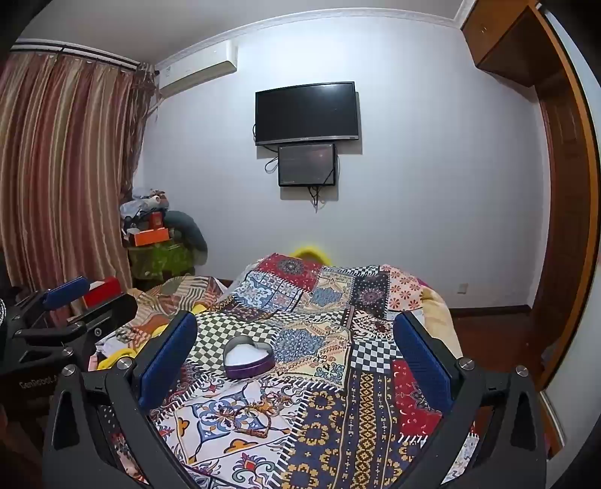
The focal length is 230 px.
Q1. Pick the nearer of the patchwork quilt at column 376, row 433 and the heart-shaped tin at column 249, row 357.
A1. The patchwork quilt

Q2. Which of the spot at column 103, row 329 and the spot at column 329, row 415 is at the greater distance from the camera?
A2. The spot at column 329, row 415

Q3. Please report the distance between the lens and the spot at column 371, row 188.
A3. Approximately 57.7 inches

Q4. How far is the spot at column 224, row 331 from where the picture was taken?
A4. Approximately 19.8 inches

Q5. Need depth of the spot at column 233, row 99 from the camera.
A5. Approximately 61.5 inches

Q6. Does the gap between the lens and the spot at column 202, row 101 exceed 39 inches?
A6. Yes

